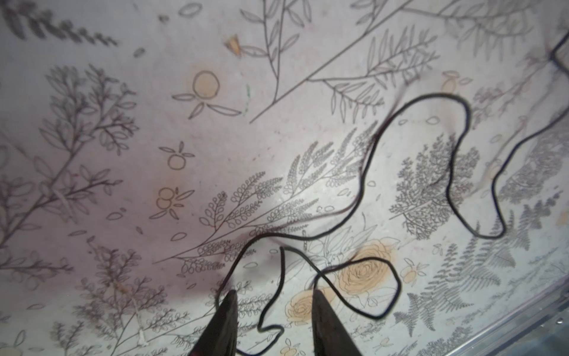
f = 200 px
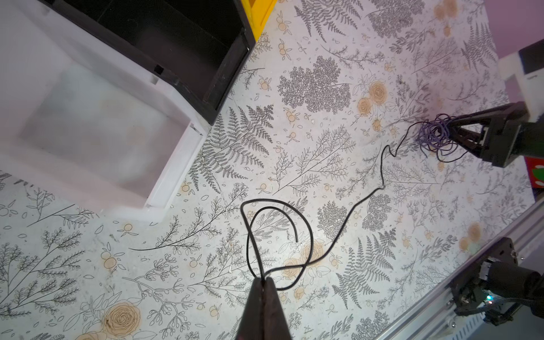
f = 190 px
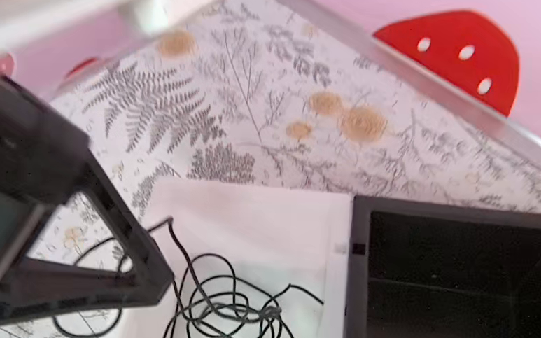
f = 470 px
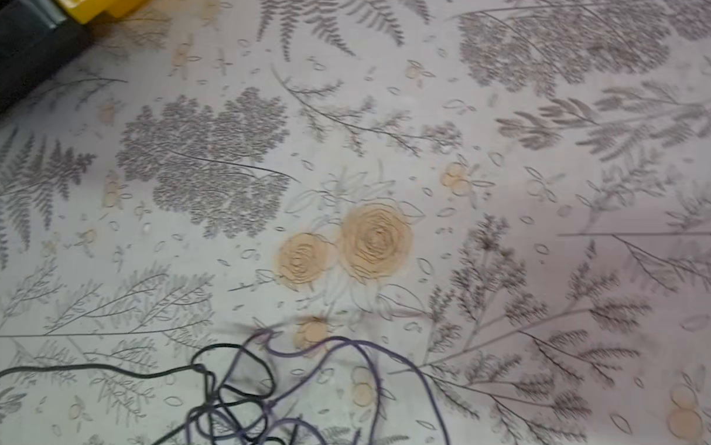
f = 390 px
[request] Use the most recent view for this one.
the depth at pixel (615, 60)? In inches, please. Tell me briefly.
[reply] Roughly 7.3 inches from the viewpoint.
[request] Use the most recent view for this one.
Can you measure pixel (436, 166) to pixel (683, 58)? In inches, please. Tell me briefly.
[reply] Straight line: 5.1 inches.
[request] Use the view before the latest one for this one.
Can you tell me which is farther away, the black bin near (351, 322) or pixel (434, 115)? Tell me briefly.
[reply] Pixel (434, 115) lies farther out.
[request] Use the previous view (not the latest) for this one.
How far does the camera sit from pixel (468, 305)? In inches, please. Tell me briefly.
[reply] 12.4 inches or so.
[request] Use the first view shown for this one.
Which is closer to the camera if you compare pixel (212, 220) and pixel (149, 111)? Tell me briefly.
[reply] Closer: pixel (149, 111)
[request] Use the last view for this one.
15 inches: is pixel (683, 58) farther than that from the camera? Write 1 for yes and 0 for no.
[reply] 0
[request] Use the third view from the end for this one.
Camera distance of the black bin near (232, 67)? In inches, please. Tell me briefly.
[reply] The black bin near (232, 67) sits about 9.2 inches away.
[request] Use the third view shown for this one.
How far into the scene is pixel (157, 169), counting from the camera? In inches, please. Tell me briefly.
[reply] Estimated at 15.8 inches.
